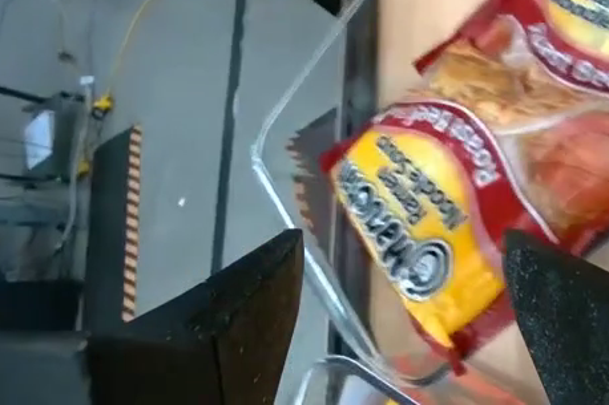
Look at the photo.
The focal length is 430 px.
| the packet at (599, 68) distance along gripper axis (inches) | 4 |
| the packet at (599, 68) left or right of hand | right |
